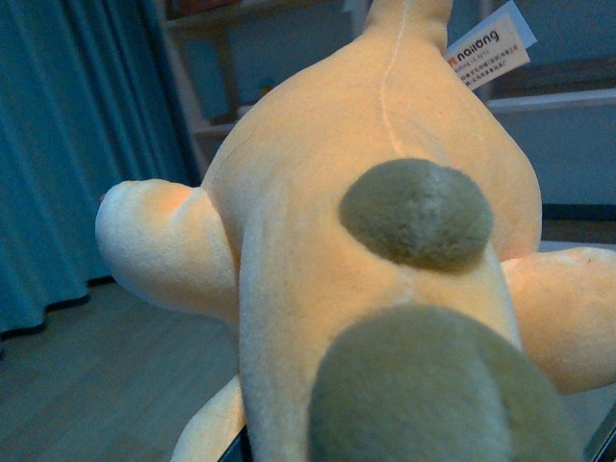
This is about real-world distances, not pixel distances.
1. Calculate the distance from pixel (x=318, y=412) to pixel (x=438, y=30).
Somewhere around 15.6 cm.
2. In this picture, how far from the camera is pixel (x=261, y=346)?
About 8.1 cm from the camera.
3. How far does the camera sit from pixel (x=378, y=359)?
Around 6.3 cm.
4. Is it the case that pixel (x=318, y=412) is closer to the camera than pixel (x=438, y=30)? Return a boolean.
true
